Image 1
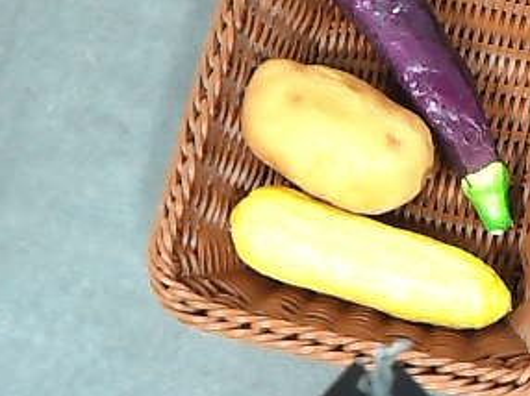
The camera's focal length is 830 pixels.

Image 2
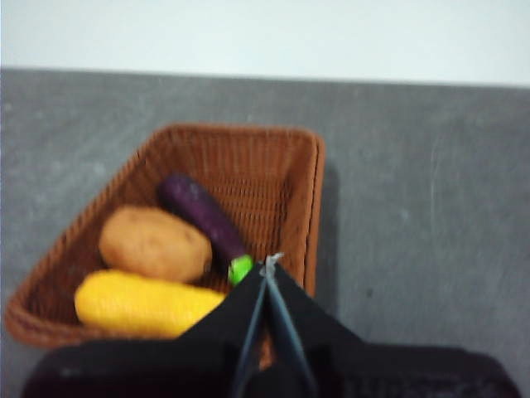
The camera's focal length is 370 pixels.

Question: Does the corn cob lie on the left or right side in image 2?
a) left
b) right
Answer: a

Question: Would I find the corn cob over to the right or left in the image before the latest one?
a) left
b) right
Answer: b

